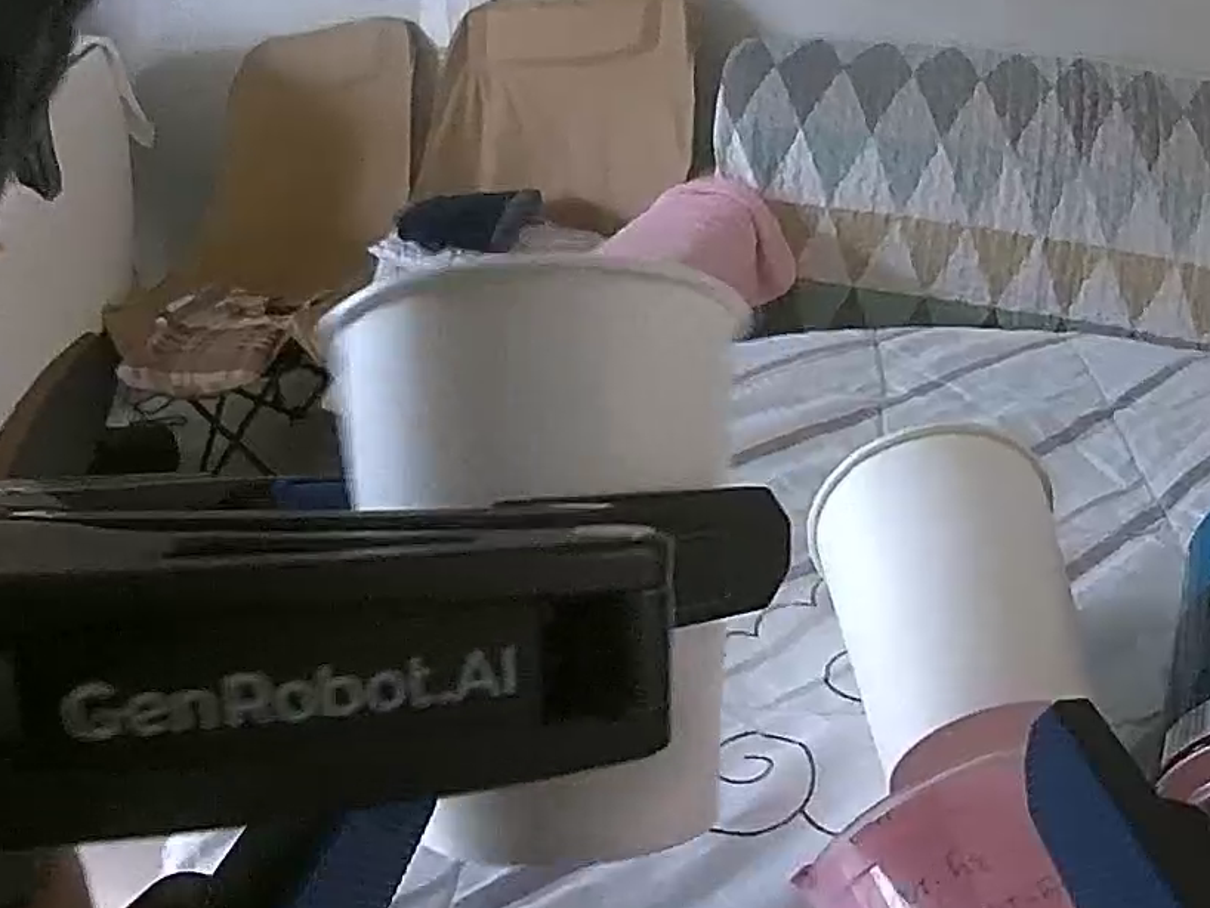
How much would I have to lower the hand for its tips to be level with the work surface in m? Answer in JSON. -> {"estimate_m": 0.086}
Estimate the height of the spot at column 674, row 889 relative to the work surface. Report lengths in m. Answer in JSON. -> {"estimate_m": 0.000}
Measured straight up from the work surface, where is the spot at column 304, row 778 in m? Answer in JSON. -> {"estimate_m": 0.138}
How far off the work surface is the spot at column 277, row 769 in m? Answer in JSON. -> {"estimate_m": 0.139}
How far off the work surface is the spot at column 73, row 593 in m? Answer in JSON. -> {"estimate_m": 0.155}
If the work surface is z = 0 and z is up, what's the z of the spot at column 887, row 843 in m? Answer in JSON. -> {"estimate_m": 0.046}
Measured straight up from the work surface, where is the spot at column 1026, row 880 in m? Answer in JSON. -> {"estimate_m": 0.052}
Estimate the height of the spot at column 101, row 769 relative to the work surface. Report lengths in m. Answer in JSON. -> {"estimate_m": 0.145}
